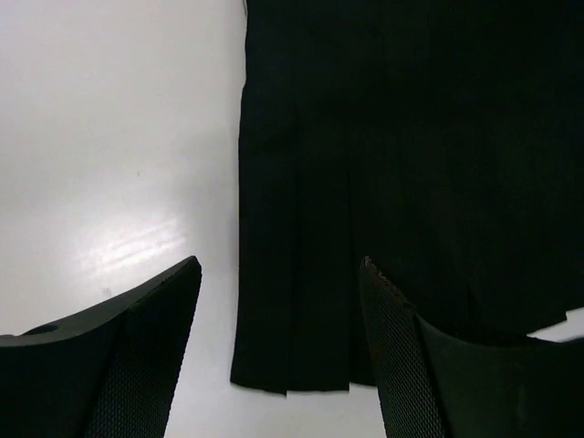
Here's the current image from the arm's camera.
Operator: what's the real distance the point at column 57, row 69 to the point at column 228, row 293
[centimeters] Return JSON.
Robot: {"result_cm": 22.4}
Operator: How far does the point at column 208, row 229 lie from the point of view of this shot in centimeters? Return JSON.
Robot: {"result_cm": 30.7}
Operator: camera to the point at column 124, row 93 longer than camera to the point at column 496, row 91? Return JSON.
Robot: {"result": false}
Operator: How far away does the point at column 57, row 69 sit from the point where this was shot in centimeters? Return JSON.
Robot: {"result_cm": 27.5}
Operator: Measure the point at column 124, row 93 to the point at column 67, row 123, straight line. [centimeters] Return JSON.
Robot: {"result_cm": 5.0}
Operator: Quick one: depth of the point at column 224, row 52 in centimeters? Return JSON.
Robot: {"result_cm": 29.8}
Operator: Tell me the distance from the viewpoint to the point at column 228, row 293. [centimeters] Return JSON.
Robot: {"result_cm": 31.5}
